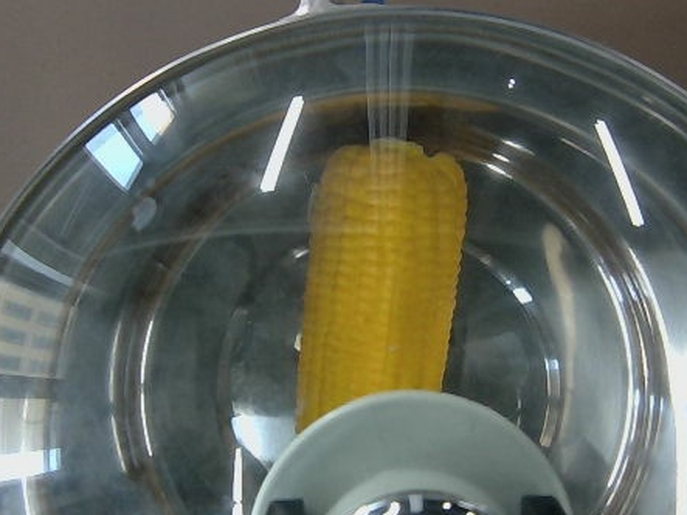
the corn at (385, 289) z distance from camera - 22.1cm
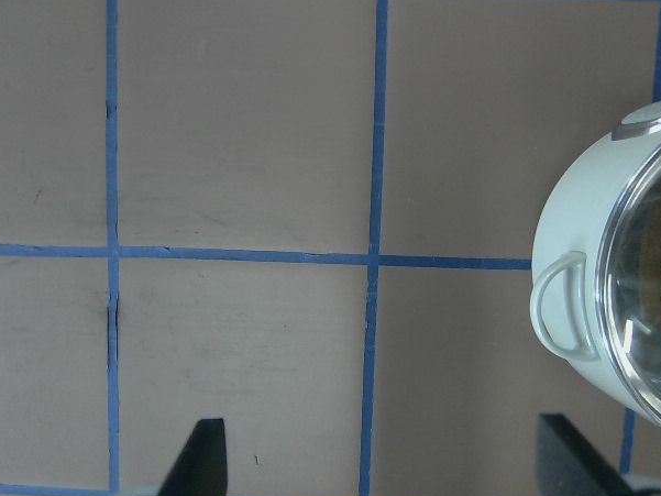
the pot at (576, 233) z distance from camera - 35.0cm
